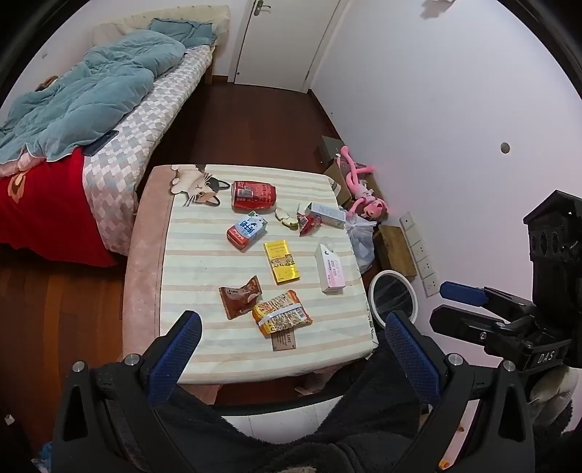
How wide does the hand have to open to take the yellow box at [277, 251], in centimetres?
5.5 centimetres
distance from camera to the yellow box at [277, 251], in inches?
20.2 inches
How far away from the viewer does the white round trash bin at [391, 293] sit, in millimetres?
898 millimetres
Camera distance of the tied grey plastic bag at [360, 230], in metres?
1.072 metres
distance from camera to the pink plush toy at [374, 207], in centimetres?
103.9 centimetres
